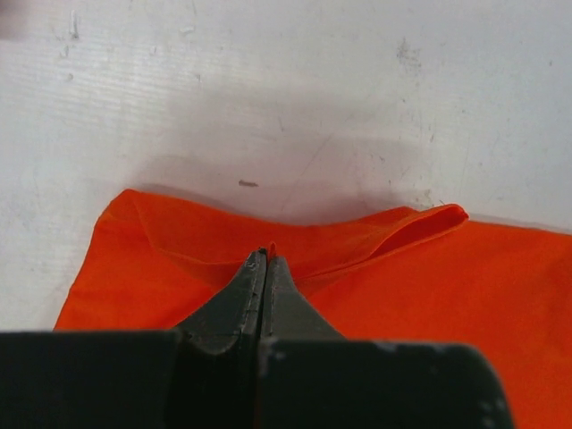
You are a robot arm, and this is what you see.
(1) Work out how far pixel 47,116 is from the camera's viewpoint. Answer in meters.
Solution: Its depth is about 0.213 m.
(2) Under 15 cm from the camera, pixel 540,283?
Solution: No.
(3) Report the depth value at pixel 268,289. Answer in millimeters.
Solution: It's 105 mm away.
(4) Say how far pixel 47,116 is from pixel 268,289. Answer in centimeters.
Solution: About 18.3 cm, straight-line.
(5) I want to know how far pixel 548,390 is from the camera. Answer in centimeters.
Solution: It's about 32.4 cm away.
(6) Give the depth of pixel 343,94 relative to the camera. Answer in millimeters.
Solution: Roughly 243 mm.
